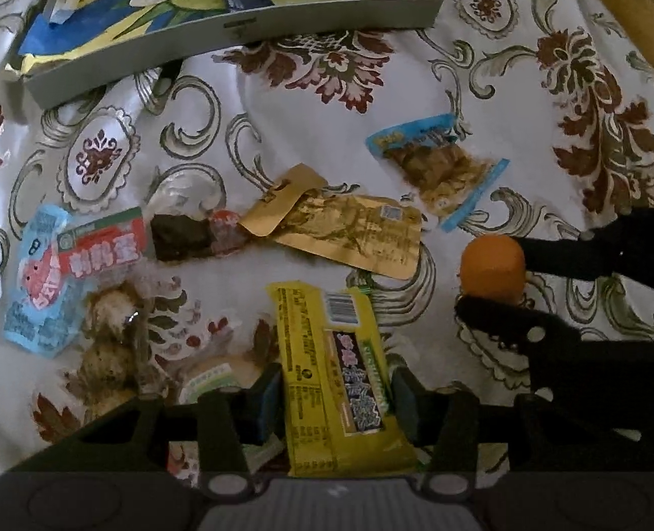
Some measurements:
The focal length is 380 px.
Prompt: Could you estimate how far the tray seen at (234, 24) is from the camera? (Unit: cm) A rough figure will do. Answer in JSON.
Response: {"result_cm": 23}

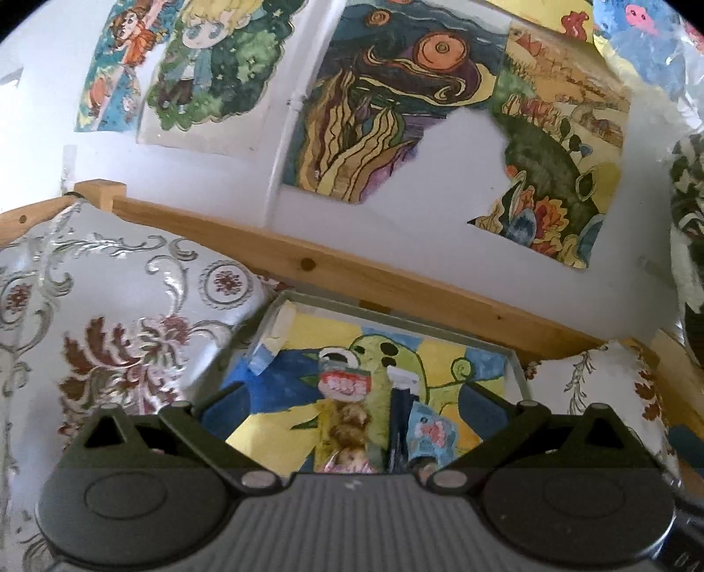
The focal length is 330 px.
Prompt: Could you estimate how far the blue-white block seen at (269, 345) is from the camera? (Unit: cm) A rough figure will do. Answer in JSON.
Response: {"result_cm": 38}

